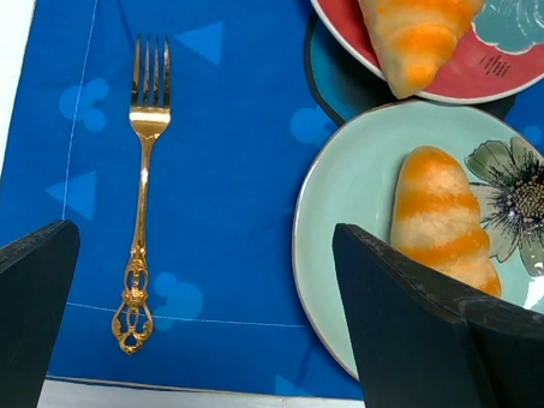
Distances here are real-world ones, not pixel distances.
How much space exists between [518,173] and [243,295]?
209 millimetres

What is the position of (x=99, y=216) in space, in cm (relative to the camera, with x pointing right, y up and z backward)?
(-11.2, -0.8, -29.7)

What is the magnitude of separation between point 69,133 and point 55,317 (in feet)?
0.660

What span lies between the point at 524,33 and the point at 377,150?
147mm

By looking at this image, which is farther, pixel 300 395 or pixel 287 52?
pixel 287 52

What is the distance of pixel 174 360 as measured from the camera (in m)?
0.298

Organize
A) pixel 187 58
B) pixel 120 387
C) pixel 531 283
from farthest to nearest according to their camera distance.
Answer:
pixel 531 283
pixel 187 58
pixel 120 387

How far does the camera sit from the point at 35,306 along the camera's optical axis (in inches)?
4.49

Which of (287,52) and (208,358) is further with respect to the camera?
(287,52)

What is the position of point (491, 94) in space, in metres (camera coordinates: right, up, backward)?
(0.149, 0.075, -0.333)

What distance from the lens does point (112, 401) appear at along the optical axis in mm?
289

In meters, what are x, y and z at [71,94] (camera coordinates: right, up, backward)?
(-0.135, 0.074, -0.301)

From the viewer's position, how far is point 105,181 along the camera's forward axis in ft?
0.985

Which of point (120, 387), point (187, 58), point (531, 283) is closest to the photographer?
point (120, 387)

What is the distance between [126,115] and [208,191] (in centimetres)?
7.5

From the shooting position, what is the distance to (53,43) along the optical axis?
0.303 meters

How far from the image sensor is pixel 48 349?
124 millimetres

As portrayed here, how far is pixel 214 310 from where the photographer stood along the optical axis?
0.306 meters

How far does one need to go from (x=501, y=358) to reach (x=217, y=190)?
258mm

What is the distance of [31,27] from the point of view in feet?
0.990

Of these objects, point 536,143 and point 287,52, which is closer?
point 287,52

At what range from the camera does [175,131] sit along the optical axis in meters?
0.313
